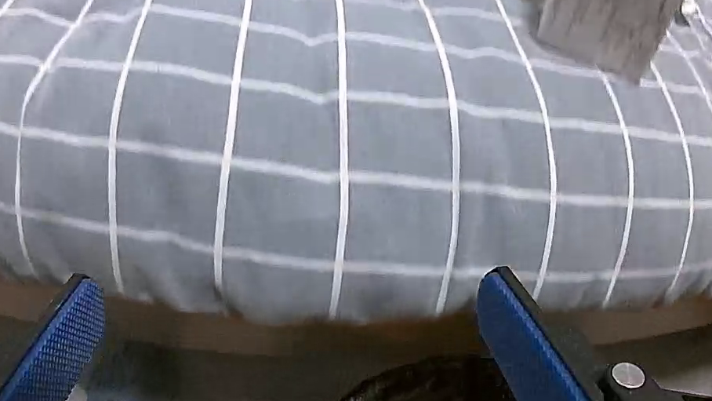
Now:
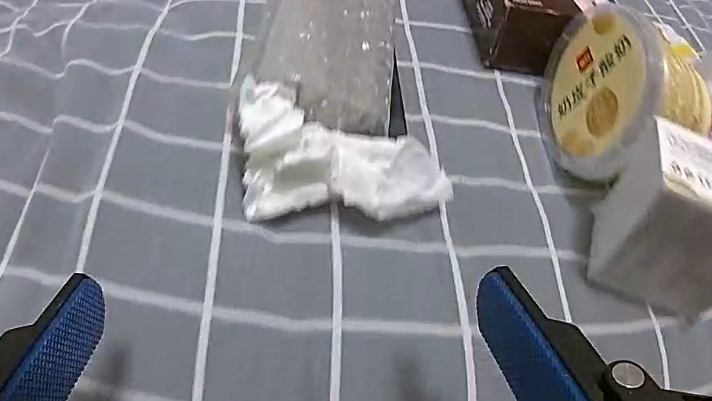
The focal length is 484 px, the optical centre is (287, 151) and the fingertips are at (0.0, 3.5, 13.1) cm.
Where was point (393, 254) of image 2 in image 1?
[381, 8]
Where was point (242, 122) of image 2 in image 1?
out of view
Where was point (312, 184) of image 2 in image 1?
out of view
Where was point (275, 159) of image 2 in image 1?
out of view
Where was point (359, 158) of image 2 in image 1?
out of view
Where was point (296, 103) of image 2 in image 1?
out of view
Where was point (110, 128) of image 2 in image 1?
out of view
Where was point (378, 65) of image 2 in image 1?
out of view
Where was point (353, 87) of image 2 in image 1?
out of view
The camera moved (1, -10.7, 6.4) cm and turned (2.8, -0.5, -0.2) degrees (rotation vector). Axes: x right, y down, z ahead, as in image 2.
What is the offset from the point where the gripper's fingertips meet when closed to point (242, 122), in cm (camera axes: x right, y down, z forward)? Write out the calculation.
Same point in image 1: out of view, so can't triangulate
Depth ≈ 18.2 cm
Right of the camera = (x - centre x) * depth / focal length = (242 - 287) * 18.2 / 484 = -1.7 cm
Down from the camera = (y - centre y) * depth / focal length = (122 - 151) * 18.2 / 484 = -1.1 cm
From the fingertips = (right, down, depth) - fingertips = (-1.7, -1.1, 18.2) - (0.0, 3.5, 13.1) = (-1.7, -4.6, 5.1) cm
Would closing now pinch that exact spot? no
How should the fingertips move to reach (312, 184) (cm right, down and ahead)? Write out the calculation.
Same point in image 1: out of view, so can't triangulate
Depth ≈ 19.1 cm
Right of the camera = (x - centre x) * depth / focal length = (312 - 287) * 19.1 / 484 = 1.0 cm
Down from the camera = (y - centre y) * depth / focal length = (184 - 151) * 19.1 / 484 = 1.3 cm
From the fingertips = (right, down, depth) - fingertips = (1.0, 1.3, 19.1) - (0.0, 3.5, 13.1) = (1.0, -2.2, 6.0) cm
Would closing now pinch that exact spot? no
